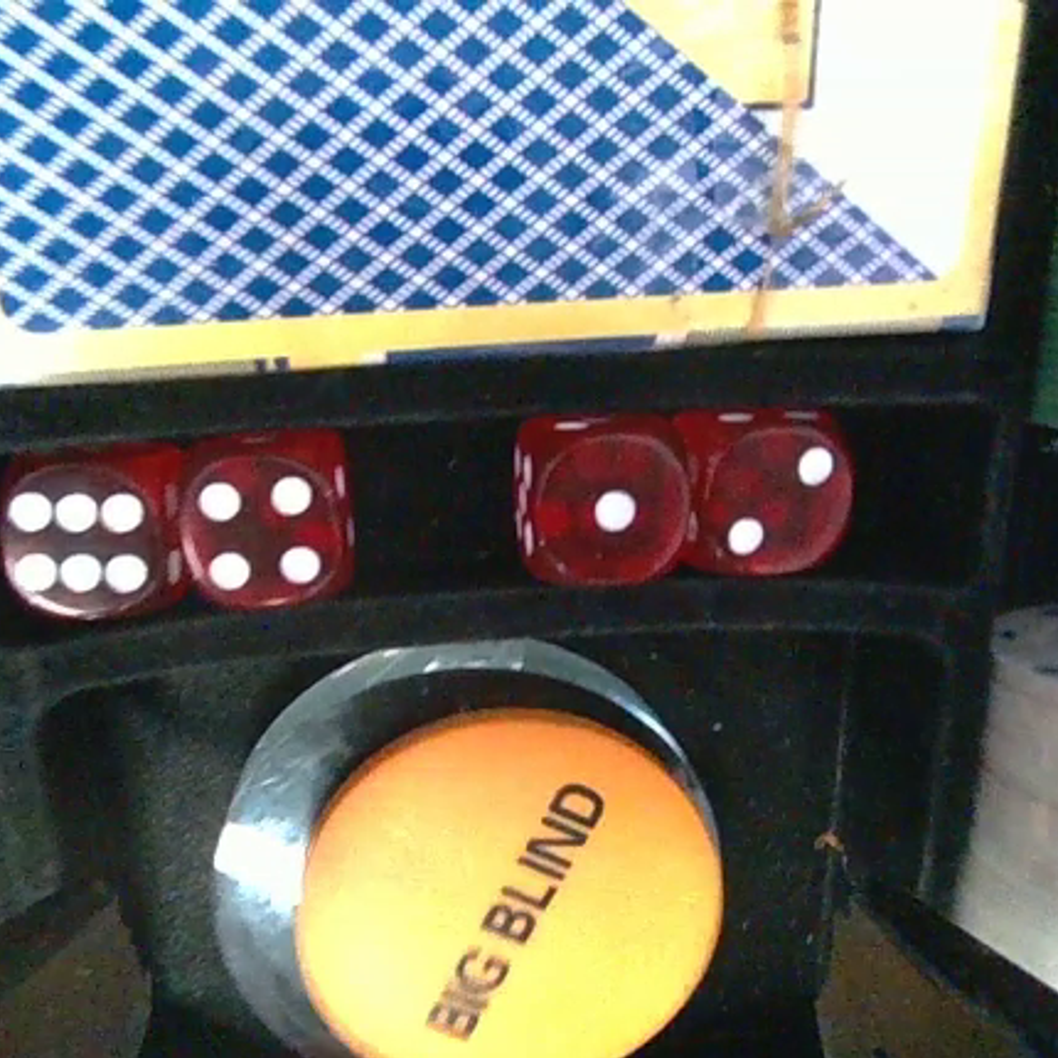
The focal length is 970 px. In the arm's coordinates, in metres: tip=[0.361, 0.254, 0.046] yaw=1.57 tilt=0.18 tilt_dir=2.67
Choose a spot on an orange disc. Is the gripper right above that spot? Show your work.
Orange disc: at (508, 916)
Going straight down, the gripper lands at: (471, 867)
Error right in the picture ≈ 0.005 m
Error up in the picture ≈ -0.006 m
Picture right, in the arm's axes = (cos(yaw), sin(yaw)) = (cos(1.57), sin(1.57)) = (0.001, 1.000)
Picture up, in the arm's axes = (-sin(yaw), cos(yaw)) = (-1.000, 0.001)
Move = error right · picture right + error up · picture up = 0.005 · (0.001, 1.000) + (-0.006) · (-1.000, 0.001) = (0.006, 0.005) m
Goal = tip + move = (0.361, 0.254) + (0.006, 0.005) = (0.367, 0.259) m
Length of the move = √(0.006² + 0.005²) = 0.008 m
Lined up (within 0.02 m)? 0.008 < 0.02, so yes
